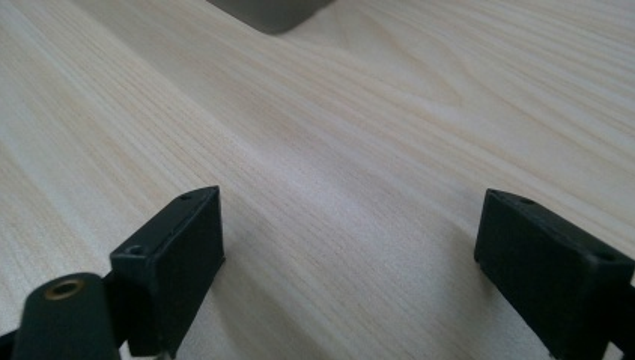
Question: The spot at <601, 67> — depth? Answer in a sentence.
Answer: The distance from the camera to the spot at <601, 67> comes out to 5.6 in.

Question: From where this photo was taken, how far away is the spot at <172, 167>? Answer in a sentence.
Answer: Along the camera's viewing axis, the spot at <172, 167> is 4.6 in out.

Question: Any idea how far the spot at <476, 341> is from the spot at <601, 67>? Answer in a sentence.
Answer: The estimated distance from the spot at <601, 67> to the spot at <476, 341> is 5.3 in.

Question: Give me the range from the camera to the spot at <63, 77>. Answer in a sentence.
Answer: Relative to the camera, the spot at <63, 77> sits at a depth of 5.5 in.

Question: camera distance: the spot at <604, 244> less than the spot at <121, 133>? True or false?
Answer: True.

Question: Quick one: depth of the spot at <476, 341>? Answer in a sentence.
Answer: The spot at <476, 341> lies at roughly 3.5 in from the camera.

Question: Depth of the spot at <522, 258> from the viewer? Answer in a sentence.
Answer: The spot at <522, 258> sits 2.7 in from the camera.

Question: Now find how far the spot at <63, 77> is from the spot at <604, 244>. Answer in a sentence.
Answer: Measured in 3D, the distance from the spot at <604, 244> to the spot at <63, 77> is 7.4 in.

